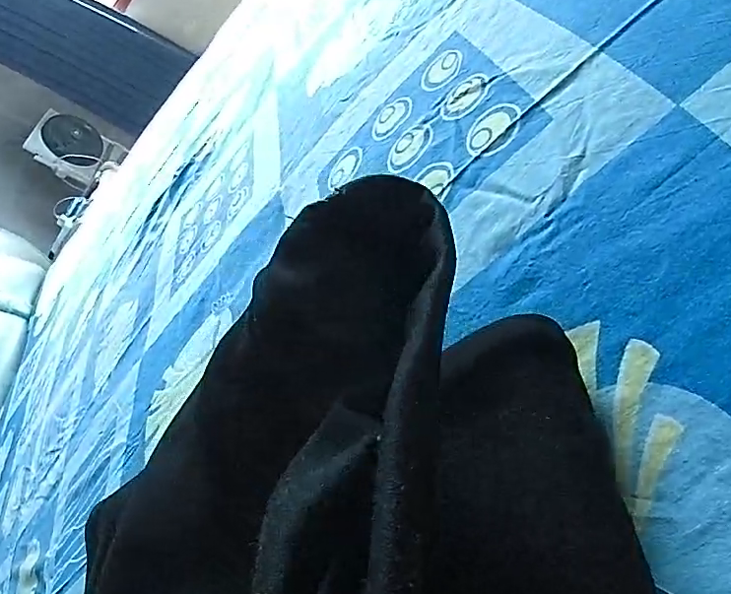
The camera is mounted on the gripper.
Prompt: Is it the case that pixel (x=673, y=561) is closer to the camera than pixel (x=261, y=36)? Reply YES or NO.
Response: YES.

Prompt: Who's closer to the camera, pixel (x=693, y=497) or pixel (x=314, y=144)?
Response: Pixel (x=693, y=497).

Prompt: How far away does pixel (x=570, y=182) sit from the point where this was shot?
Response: 22.3cm.

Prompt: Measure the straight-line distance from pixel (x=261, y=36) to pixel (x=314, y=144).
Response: 55.4cm.

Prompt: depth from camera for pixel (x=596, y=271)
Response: 19.3cm.

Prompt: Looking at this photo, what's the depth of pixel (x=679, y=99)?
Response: 19.9cm.

